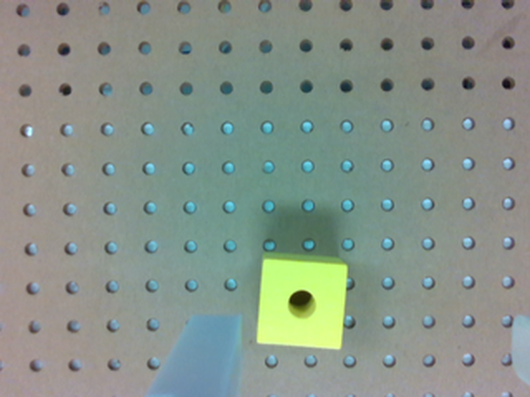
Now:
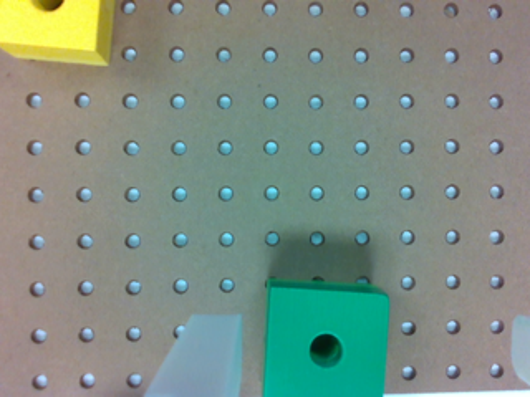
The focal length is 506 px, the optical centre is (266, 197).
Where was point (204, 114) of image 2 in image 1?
[411, 373]
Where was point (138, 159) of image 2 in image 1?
out of view
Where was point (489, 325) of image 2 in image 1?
out of view
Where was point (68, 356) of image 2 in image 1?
out of view
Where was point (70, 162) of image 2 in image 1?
out of view
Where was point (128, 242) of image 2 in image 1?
out of view
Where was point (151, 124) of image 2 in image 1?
[367, 381]
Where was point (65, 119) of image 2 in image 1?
[297, 378]
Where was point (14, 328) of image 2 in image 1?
out of view
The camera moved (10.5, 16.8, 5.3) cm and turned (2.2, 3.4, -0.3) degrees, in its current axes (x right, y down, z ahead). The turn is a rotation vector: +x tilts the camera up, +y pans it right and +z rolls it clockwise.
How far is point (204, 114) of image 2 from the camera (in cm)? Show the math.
Same point in image 1: (411, 373)
Lens distortion: small
With the camera's turn undone = (411, 373) rotated by (-2.2, -3.4, 0.3) degrees = (380, 393)
Shift in y = 393 - 114 = 279 px
Pixels from centre = 393 - 197 = 196 px
Depth = (focal length · move down - pixels from centre · move ahead) / shift = (506 · 16.8 - 196 · 5.3) / 279 = (8500.8 - 1038.8) / 279 = 7462 / 279 = 26.7 cm
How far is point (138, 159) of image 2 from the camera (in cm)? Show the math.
Same point in image 1: out of view, so can't triangulate
Depth by eye ≈ 26.9 cm
